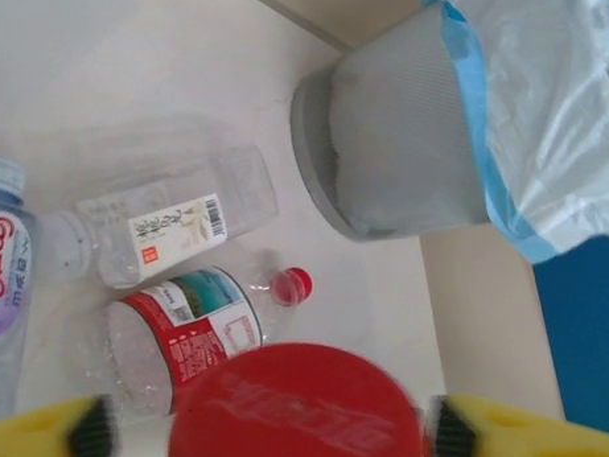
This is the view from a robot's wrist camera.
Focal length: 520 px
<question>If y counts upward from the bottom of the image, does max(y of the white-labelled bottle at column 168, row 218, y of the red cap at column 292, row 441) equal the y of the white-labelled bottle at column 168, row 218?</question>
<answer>Yes</answer>
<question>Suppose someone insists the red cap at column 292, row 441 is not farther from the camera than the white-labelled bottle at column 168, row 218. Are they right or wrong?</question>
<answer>Right</answer>
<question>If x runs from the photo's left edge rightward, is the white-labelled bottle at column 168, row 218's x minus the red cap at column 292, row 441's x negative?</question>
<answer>Yes</answer>
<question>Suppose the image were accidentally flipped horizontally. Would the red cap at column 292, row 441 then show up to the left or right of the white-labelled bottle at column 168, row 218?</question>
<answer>Left</answer>
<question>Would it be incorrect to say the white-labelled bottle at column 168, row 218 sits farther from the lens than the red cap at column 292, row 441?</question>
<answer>No</answer>
